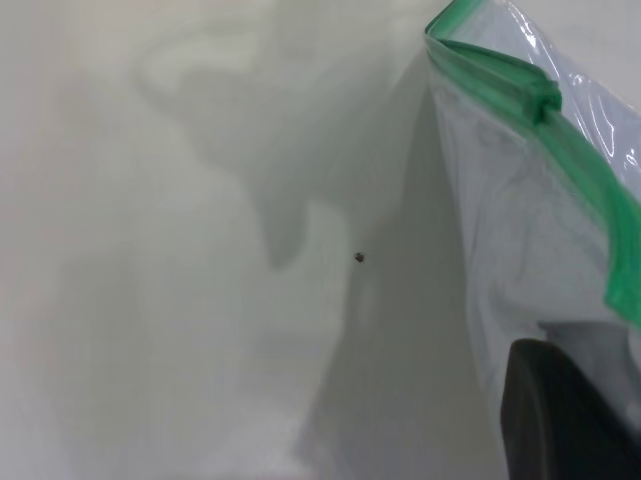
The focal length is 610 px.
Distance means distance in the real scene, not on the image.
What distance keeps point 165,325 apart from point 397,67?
17.9 cm

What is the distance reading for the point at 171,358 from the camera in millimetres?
258

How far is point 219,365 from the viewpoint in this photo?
10.24 inches

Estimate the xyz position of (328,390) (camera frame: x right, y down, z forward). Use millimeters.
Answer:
(0, 62, 263)

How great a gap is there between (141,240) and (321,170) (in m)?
0.091

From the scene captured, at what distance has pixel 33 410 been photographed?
0.244 meters

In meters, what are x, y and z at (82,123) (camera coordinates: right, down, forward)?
(-0.114, -0.058, 0.290)

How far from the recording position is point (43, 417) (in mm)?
243

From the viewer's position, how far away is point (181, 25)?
1.040 ft

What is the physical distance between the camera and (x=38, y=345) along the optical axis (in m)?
0.252

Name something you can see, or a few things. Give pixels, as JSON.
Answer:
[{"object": "bag", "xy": [521, 230]}]

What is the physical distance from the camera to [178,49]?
31.2 centimetres

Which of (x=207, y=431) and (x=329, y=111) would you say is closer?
(x=207, y=431)

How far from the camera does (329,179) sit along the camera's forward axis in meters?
0.299

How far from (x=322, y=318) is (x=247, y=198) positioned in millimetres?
67

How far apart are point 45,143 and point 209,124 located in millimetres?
75
